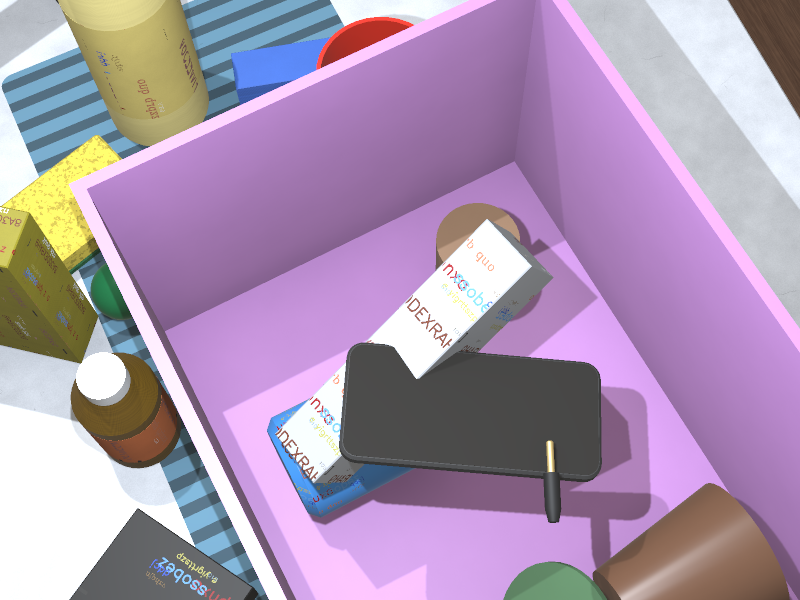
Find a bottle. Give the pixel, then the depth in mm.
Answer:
(125, 409), 760 mm

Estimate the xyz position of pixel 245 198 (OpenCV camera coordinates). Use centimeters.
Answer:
(-9.6, -6.3, 77.0)

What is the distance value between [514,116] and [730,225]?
0.183 metres

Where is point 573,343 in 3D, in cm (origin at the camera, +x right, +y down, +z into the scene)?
(12.1, 3.0, 86.5)

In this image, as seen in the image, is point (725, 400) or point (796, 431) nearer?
point (796, 431)

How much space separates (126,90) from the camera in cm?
86.3

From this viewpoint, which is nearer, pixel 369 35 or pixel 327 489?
pixel 327 489

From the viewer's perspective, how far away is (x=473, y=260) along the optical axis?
693 mm

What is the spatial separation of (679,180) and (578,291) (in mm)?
220

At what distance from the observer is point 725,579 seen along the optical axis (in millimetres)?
720

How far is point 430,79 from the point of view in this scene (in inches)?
29.80

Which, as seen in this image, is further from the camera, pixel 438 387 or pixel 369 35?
pixel 369 35

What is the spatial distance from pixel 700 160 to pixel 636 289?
0.547 feet

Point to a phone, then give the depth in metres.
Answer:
(472, 414), 0.691 metres

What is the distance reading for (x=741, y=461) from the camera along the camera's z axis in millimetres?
776

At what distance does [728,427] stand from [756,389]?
0.073 meters

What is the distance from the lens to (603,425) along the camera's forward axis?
842 mm

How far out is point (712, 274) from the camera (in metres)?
0.685

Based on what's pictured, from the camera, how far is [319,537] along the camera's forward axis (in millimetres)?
817
